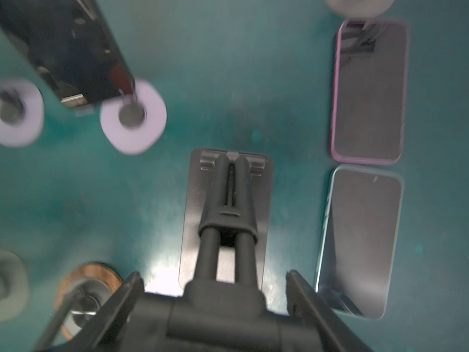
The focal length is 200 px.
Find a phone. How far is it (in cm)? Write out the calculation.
Location: (372, 42)
Edge pixels: (365, 163), (374, 19)
Apparent span = sqrt((374 - 365)**2 + (163 - 19)**2) = 144 px
Real span ~ 15.7 cm
Depth = focal length * real span / apparent span = 200 * 15.7 / 144 = 21.8 cm
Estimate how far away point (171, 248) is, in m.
0.242
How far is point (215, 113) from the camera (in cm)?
24.4
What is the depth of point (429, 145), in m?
0.218
